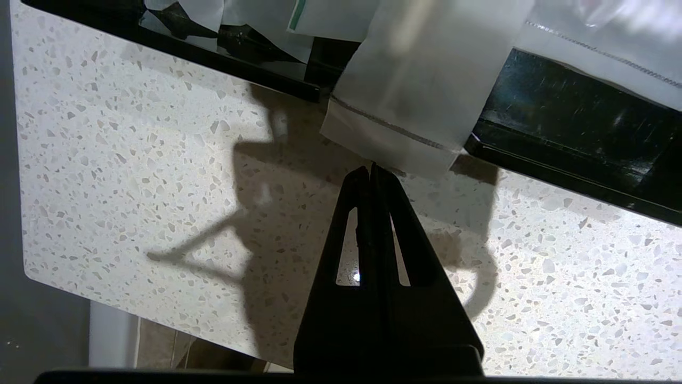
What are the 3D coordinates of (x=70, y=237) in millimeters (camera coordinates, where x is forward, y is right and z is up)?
(187, -149, -23)

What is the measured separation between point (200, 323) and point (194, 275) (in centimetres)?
3.2

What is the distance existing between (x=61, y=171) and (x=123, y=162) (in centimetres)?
3.6

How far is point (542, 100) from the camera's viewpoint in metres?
0.122

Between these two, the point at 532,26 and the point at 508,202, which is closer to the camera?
the point at 532,26

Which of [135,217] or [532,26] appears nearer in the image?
[532,26]

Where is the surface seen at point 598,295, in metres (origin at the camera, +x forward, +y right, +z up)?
(0.159, 0.118, -0.046)

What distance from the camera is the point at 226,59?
9.0cm

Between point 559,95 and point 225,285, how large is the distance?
0.567 feet

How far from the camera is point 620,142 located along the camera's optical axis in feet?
0.406

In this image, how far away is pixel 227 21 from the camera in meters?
0.115

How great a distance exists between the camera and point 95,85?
15.5 centimetres

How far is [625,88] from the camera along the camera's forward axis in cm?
11.6

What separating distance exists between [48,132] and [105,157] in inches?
1.17

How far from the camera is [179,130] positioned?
15.7cm

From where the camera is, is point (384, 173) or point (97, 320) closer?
point (384, 173)

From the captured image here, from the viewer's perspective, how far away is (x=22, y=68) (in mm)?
156

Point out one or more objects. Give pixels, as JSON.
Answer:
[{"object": "packet", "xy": [421, 80]}]
